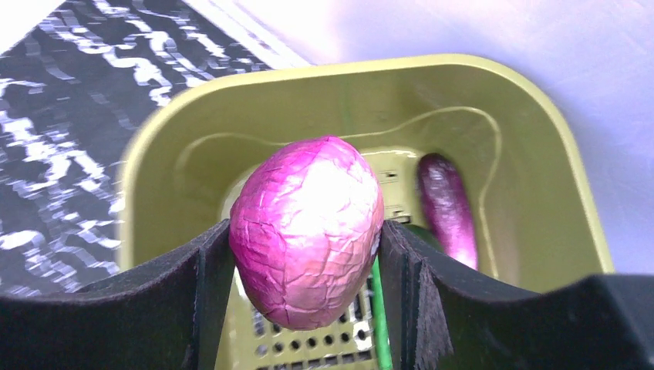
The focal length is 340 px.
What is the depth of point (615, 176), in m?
0.236
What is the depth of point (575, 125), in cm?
22.6
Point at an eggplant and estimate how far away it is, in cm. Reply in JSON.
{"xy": [443, 200], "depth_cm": 29.9}
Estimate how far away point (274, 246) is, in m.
0.111
